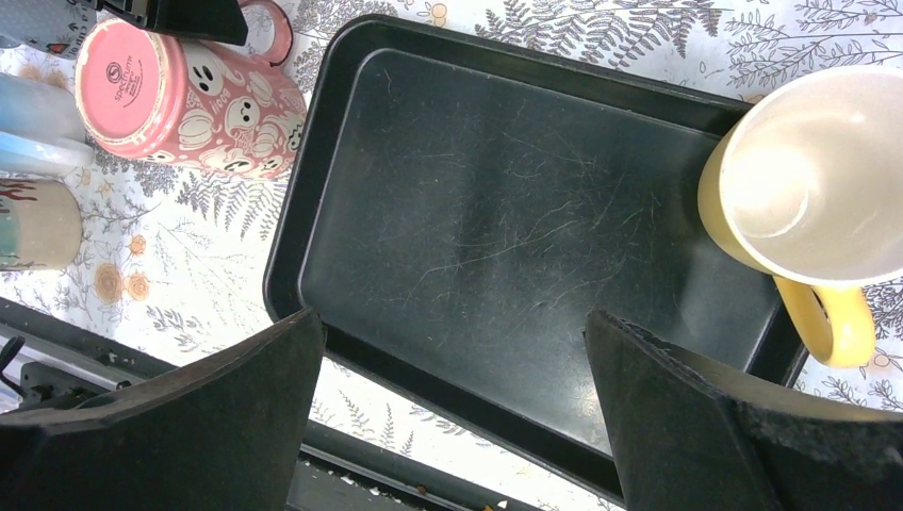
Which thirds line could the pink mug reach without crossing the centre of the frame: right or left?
left
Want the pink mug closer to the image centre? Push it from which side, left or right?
left
